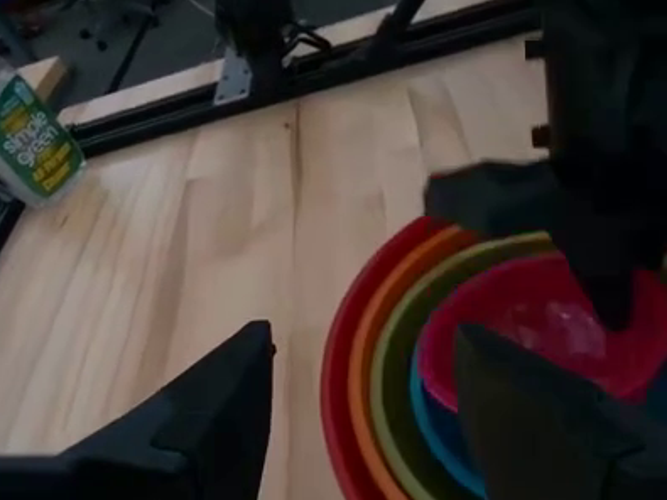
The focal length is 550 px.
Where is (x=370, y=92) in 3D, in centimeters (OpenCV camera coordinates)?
(4.6, -19.8, 68.8)

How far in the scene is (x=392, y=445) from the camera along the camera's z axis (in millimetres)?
268

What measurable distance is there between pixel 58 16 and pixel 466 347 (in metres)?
4.25

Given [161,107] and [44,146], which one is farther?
[161,107]

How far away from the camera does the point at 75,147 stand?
0.74 m

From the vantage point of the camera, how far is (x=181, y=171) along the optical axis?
683mm

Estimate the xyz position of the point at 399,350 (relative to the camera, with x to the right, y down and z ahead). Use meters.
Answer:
(0.038, 0.058, 0.318)

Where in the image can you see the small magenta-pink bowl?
(541, 326)

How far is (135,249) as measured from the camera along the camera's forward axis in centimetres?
60.0

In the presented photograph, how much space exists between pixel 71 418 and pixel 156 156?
0.38m

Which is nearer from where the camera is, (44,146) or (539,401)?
(539,401)

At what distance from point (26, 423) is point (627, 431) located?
52.3 centimetres

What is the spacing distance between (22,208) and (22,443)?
0.38m

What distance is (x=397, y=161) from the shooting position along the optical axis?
576 mm

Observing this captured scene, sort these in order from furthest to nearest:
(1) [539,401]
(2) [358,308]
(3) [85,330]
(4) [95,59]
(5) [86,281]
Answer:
(4) [95,59], (5) [86,281], (3) [85,330], (2) [358,308], (1) [539,401]

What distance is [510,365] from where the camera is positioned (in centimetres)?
8.5

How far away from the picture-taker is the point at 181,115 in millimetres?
753

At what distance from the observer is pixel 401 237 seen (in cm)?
34.5
